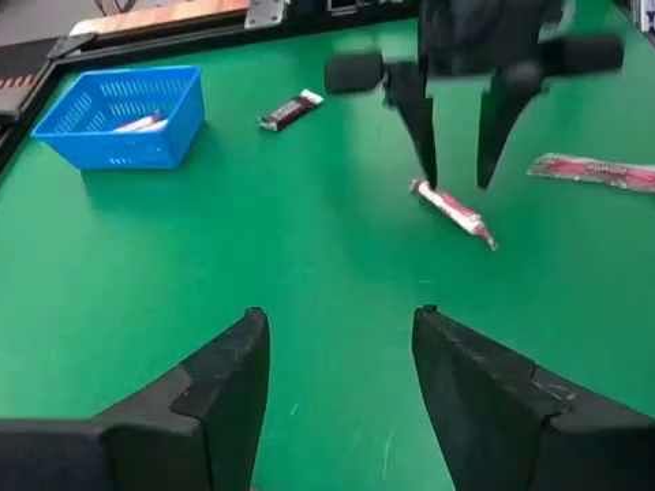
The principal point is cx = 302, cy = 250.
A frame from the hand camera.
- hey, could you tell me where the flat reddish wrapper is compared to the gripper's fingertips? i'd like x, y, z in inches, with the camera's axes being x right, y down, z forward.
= (8.8, -3.2, 9.2)
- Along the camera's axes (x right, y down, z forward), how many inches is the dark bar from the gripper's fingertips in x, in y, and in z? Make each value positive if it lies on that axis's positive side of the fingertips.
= (-0.8, -6.4, 13.7)
